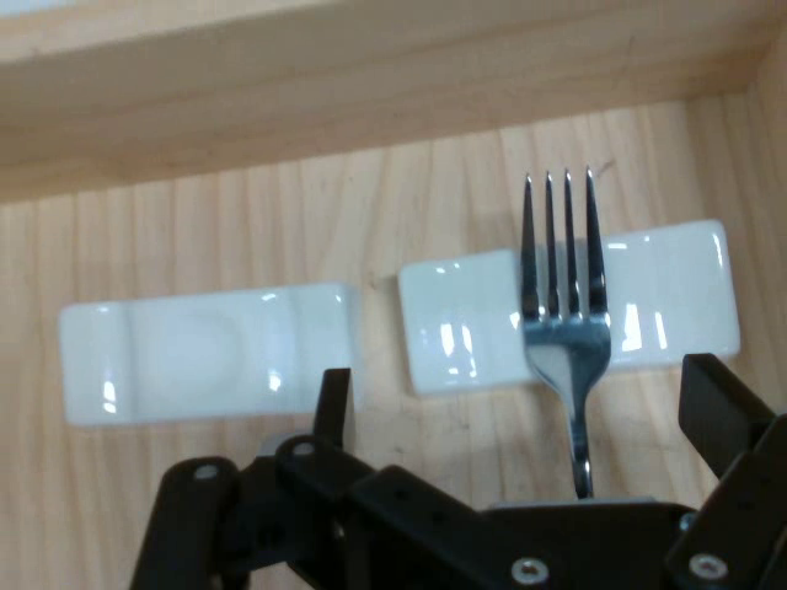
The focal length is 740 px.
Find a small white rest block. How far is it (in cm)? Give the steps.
Location: (230, 353)
Endpoints: (63, 368), (359, 344)
Size in pixels = sqrt((359 - 63)**2 + (368 - 344)**2) = 297 px
Real size ~ 10.2 cm
Depth = focal length * real size / size in pixels = 740 * 10.2 / 297 = 25.4 cm
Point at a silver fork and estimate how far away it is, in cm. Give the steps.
Location: (567, 344)
Endpoints: (525, 338), (609, 331)
Size in pixels = sqrt((609 - 525)**2 + (338 - 331)**2) = 84 px
Real size ~ 2.5 cm
Depth = focal length * real size / size in pixels = 740 * 2.5 / 84 = 22.0 cm
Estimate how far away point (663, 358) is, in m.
0.230
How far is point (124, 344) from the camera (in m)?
0.254
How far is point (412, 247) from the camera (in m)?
0.265
